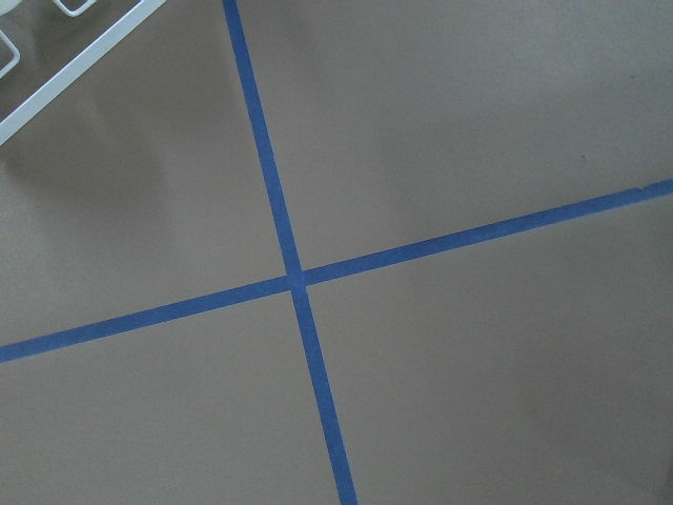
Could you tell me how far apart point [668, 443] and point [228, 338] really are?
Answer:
Looks like 0.276 m.
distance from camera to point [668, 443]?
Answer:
Maybe 0.295 m.
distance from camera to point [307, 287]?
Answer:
0.312 m or so.
